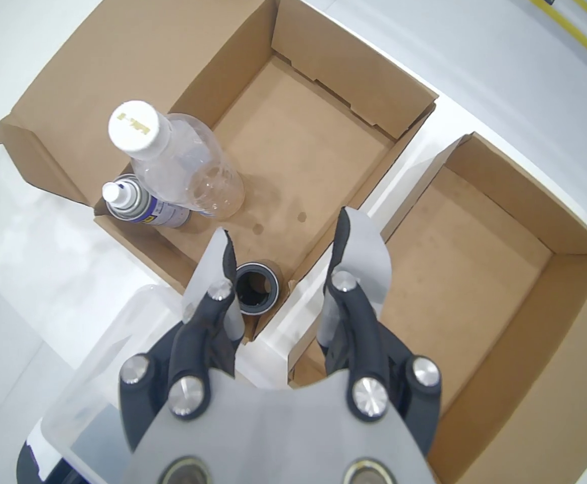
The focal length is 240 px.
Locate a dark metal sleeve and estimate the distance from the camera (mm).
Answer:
(257,289), 280 mm

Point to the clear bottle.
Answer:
(183, 174)

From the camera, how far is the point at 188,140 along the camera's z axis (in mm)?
154

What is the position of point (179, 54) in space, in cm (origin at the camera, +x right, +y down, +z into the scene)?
(-12.8, -21.2, 25.0)

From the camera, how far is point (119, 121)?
119mm

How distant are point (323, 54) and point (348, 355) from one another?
12.42 inches

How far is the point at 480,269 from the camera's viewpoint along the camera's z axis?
0.999ft

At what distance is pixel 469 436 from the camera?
259 mm

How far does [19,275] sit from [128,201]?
27.8 centimetres

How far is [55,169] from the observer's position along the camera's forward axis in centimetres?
24.5

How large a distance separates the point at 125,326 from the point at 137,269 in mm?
103

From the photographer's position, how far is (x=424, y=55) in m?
1.124

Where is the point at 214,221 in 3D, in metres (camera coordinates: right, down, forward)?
(-0.100, -0.026, 0.300)

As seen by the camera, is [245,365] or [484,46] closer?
[245,365]

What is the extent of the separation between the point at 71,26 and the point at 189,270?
1.375 feet

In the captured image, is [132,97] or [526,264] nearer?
[132,97]

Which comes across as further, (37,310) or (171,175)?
(37,310)

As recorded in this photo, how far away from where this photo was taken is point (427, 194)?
304 mm

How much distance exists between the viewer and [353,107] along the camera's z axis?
11.57 inches
